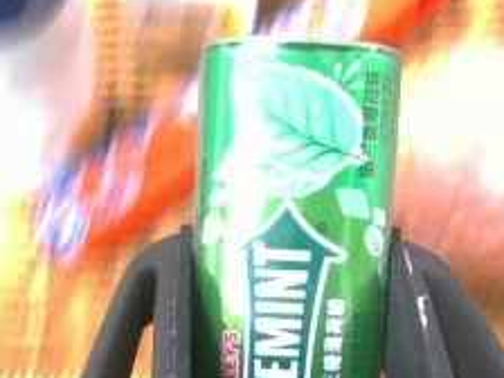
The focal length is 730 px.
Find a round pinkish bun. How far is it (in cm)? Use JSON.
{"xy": [496, 163], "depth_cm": 20.0}
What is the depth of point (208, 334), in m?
0.110
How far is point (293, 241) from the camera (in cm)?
10.5
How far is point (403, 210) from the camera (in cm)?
21.3
